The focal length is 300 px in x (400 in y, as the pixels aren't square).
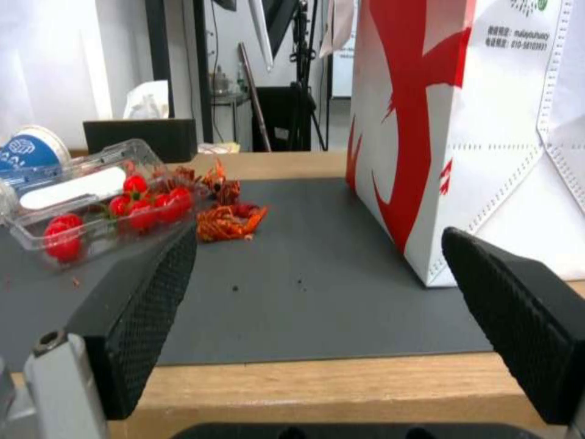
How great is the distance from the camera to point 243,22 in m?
2.503

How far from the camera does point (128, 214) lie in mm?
360

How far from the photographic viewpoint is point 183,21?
104.3 centimetres

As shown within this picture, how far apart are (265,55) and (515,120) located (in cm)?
112.7

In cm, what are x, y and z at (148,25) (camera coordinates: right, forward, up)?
(-40.8, 81.6, 41.1)

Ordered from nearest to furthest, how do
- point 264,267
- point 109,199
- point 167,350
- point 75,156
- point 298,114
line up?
point 167,350 < point 264,267 < point 109,199 < point 75,156 < point 298,114

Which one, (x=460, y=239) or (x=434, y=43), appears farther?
(x=434, y=43)

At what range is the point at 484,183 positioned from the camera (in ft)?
0.791

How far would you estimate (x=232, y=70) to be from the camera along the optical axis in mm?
2577

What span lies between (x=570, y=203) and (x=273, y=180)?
41.4 cm

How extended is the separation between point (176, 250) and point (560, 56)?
284 mm

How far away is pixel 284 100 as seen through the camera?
2.619 meters

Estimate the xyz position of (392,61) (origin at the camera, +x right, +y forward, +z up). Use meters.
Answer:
(0.106, 0.310, 0.126)

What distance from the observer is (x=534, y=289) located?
81 millimetres

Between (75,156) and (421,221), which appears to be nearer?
(421,221)

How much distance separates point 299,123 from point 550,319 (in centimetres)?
227.7

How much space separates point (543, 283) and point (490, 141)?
0.603ft

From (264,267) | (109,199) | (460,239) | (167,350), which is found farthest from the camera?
(109,199)

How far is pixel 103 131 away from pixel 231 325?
0.614 meters

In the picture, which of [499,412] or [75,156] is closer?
[499,412]

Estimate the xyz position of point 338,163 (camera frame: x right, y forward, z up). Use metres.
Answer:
(0.104, 0.675, 0.097)

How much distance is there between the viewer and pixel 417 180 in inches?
10.88

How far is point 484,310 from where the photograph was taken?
0.098 metres
